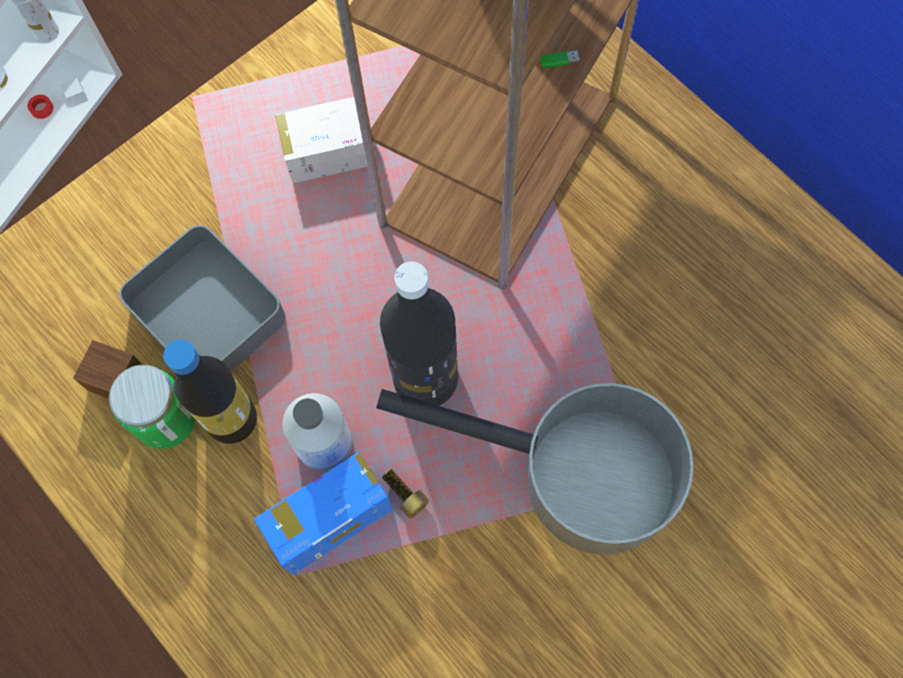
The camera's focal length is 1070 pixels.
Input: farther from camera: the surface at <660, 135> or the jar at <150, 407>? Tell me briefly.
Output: That would be the surface at <660, 135>.
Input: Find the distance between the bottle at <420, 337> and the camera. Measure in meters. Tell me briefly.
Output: I'd estimate 1.041 metres.
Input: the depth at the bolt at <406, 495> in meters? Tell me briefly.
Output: The depth is 1.182 metres.
